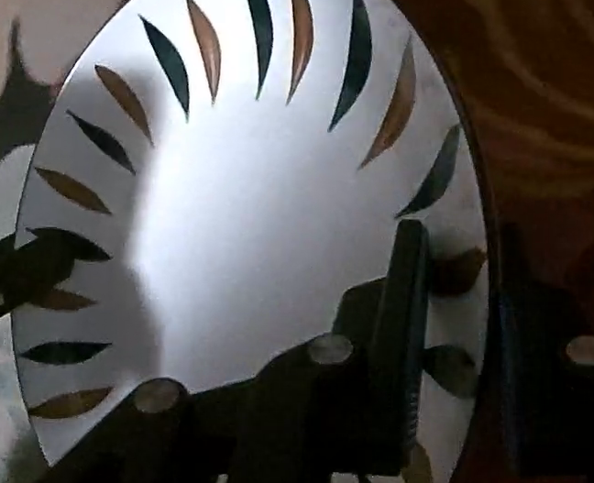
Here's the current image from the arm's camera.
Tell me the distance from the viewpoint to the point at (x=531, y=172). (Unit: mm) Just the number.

147

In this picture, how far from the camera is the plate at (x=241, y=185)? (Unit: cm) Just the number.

18.0

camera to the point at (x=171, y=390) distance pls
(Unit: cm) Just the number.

8.6

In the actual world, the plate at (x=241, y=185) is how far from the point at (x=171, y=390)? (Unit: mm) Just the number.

103

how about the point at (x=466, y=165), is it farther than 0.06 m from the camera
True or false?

True.

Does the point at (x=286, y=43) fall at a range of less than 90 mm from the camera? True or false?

False.

